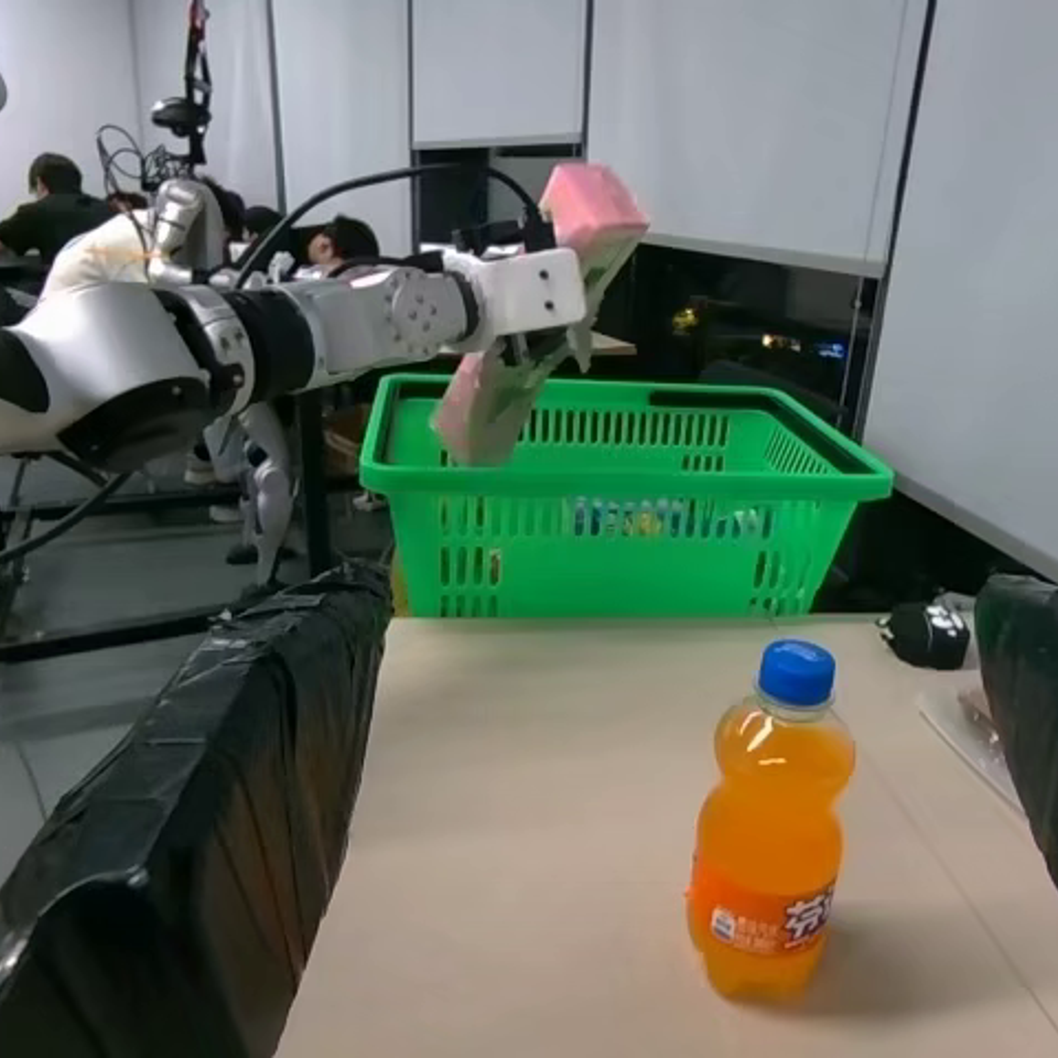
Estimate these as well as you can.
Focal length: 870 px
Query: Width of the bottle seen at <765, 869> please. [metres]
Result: The bottle seen at <765, 869>: about 0.056 m.
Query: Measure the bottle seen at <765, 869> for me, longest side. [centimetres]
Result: Around 15.2 cm, longest side.
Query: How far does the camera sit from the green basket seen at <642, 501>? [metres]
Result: That's 0.681 m.
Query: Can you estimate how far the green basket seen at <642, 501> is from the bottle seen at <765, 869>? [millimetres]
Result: It's about 375 mm.
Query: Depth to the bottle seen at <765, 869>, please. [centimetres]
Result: It's roughly 34.2 cm from the lens.
